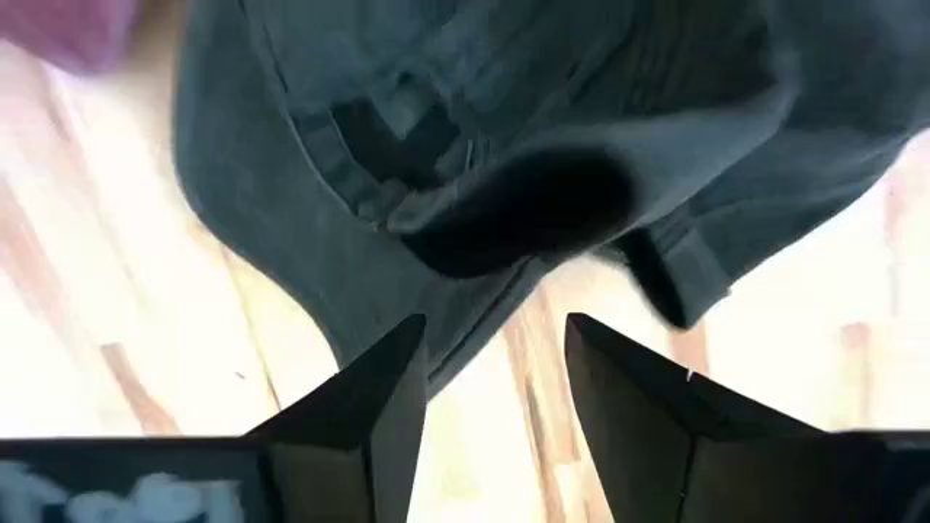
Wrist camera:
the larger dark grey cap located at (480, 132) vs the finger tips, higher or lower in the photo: higher
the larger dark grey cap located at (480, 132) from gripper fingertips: 12 centimetres
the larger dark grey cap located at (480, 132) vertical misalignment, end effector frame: up: 4 centimetres
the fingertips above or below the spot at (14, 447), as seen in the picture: above
